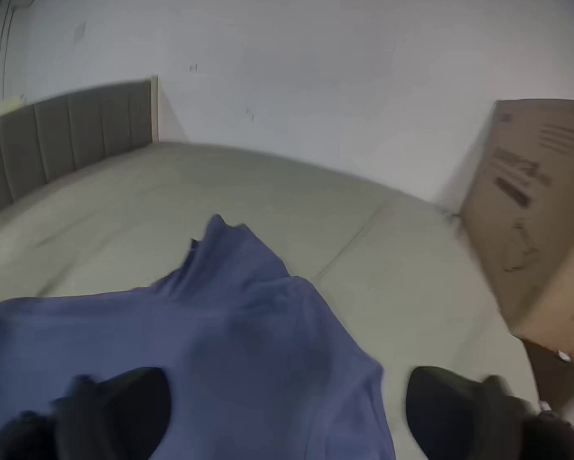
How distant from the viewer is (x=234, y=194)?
557 millimetres

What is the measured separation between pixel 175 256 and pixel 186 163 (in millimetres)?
511

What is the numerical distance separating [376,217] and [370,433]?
1.603ft

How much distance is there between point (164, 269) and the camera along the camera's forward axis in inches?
12.21

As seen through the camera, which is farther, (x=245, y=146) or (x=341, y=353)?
(x=245, y=146)

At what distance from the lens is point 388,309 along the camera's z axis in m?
0.305

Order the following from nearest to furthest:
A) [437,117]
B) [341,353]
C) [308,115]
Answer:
[341,353] < [437,117] < [308,115]

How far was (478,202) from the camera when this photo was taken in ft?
2.000

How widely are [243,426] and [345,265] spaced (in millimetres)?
287

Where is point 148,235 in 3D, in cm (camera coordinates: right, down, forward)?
(-24.5, 0.4, 37.3)

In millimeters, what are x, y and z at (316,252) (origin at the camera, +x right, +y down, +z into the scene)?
(51, 38, 397)

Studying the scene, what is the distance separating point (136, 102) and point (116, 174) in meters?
0.562

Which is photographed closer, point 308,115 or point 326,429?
point 326,429

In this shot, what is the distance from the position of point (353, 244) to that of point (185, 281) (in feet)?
1.000

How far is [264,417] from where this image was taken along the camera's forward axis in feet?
0.521

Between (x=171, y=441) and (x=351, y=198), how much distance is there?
25.51 inches

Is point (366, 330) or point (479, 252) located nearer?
point (366, 330)

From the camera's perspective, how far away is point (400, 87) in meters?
0.679

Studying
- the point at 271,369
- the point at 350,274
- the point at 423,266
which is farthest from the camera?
the point at 423,266

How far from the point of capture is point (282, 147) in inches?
37.01

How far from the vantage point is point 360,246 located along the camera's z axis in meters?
0.437

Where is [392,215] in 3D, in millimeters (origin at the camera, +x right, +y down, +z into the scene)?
(287, -47, 602)

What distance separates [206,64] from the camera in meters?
0.872
